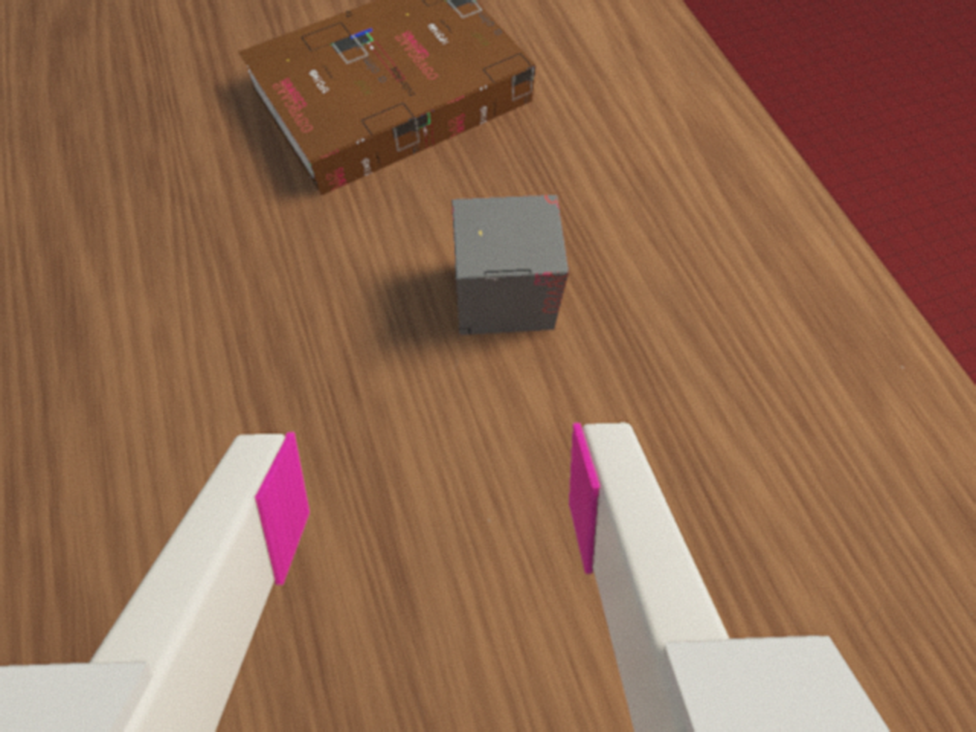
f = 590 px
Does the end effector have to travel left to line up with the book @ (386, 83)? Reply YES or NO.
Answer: YES
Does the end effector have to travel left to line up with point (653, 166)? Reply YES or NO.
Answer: NO
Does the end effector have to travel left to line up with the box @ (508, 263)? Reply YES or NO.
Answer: NO
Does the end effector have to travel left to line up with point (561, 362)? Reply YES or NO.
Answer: NO
